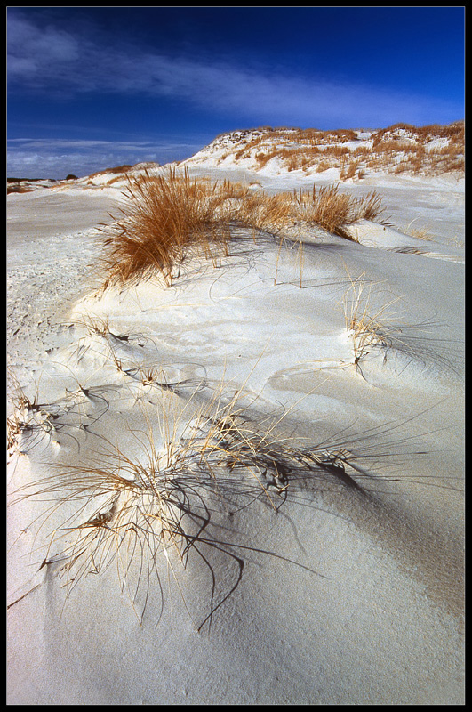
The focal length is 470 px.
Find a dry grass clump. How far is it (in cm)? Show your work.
Position in the image: (173, 497)
Opposite edges: (40, 545), (344, 454)
Size in pixels = √((344 − 40)² + (545 − 454)²) = 317 px
True size ≈ 112.9 cm
Distance = focal length × true size ÷ size in pixels = 470 × 112.9 ÷ 317 = 167.4 cm
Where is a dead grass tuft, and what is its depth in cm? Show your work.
Position in the image: (212, 221)
Opposite edges: (105, 237), (380, 197)
Size in pixels = √((380 − 105)² + (237 − 197)²) = 278 px
True size ≈ 248.0 cm
Distance = focal length × true size ÷ size in pixels = 470 × 248.0 ÷ 278 = 419.3 cm
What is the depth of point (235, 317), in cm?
334.7
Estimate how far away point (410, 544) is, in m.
1.573
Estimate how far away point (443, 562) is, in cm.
152.3
